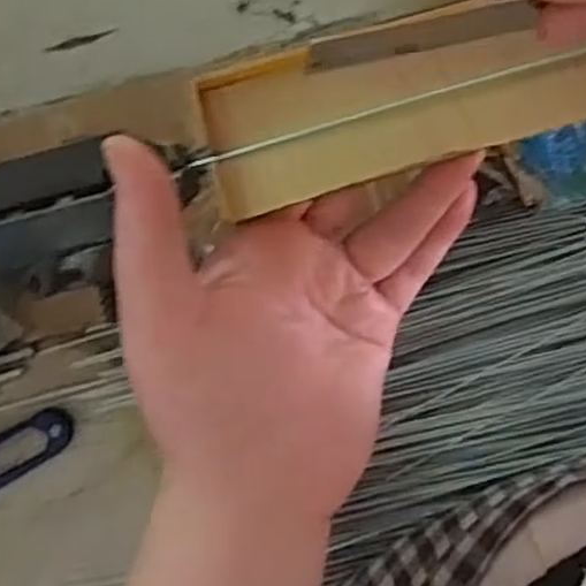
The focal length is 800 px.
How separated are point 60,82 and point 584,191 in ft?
0.879

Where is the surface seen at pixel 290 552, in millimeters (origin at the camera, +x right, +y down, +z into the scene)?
(1, 77, 267)

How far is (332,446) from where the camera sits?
0.268 m

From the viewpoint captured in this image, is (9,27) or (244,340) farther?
(9,27)

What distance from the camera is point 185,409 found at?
0.792ft

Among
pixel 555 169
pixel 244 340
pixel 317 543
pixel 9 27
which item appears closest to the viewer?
pixel 244 340

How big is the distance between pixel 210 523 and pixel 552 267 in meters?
0.207

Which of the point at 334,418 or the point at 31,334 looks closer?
the point at 334,418

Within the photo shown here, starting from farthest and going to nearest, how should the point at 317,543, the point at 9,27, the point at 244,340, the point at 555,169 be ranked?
1. the point at 9,27
2. the point at 555,169
3. the point at 317,543
4. the point at 244,340

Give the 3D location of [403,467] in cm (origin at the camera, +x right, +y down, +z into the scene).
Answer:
(5.4, 8.0, 39.5)

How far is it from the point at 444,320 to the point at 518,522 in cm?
9.3

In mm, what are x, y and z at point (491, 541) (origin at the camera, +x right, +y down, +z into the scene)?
(84, 101, 349)

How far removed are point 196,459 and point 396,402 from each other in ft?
0.538

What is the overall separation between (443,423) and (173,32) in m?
0.236

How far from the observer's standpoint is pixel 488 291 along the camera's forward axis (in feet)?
1.261

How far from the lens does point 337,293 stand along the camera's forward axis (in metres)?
0.278

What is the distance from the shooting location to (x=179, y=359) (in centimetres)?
23.7

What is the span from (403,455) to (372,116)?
0.639ft

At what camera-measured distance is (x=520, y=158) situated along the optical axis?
350mm

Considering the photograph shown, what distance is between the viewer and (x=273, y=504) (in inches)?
10.23

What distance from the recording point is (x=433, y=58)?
0.250 metres

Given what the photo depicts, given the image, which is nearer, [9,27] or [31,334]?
[31,334]

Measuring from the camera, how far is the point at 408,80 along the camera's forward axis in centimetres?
25.5
